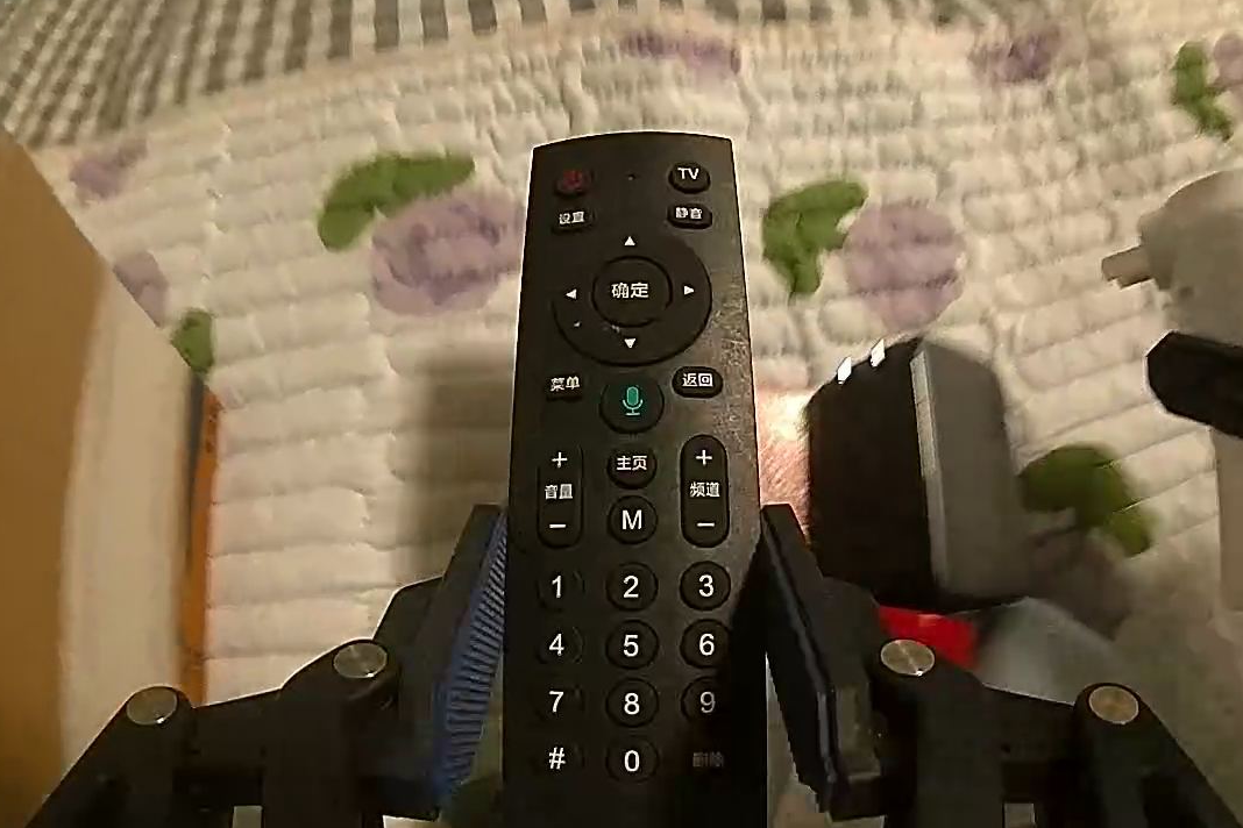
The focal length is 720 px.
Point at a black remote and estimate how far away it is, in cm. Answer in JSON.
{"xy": [633, 678], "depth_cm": 9.7}
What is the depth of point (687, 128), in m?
0.217
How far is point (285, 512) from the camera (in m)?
0.170
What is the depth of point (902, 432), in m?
0.160
